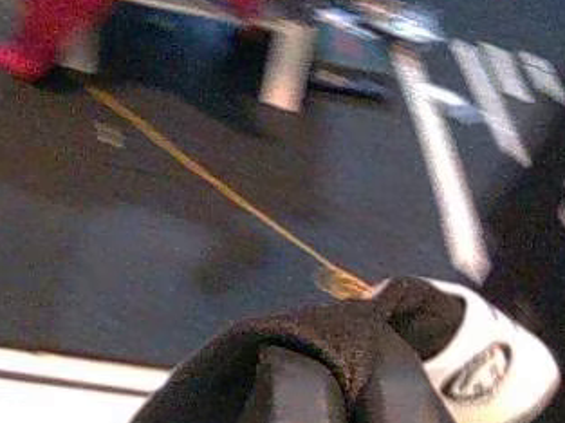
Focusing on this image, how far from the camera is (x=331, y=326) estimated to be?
92 millimetres

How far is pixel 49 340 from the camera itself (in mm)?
971

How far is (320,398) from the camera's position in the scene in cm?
8.0

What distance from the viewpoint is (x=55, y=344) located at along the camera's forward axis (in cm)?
96.9

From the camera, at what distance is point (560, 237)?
491 mm

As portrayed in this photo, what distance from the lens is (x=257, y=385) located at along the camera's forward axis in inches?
3.30

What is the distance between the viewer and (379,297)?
0.11 metres

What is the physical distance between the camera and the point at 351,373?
85mm

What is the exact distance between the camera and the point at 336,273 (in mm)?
1193
